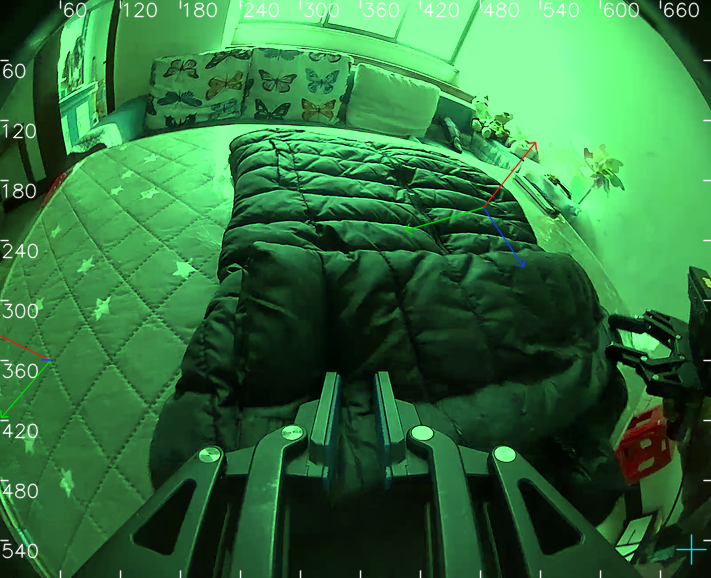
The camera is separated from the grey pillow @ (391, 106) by 169.7 cm.
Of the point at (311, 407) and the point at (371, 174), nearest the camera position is the point at (311, 407).
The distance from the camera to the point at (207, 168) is 35.7 cm.
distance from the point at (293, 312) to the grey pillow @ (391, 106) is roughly 220.2 cm
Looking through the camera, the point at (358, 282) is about 17.9 cm away.
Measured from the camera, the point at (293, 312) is 15.5 cm away.
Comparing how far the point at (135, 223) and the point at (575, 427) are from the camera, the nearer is the point at (575, 427).
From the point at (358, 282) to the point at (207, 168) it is 36.6 cm.
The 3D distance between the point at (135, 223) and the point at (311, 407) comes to 34.8 cm.
